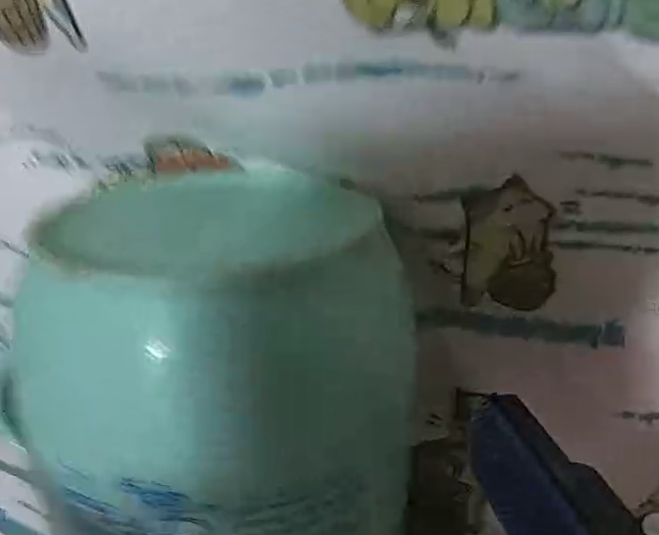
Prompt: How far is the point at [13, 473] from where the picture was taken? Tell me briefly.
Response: 16.2 cm from the camera.

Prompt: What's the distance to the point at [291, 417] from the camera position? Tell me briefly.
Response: About 9.3 cm.

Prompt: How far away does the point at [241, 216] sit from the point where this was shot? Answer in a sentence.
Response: It's about 11.3 cm away.

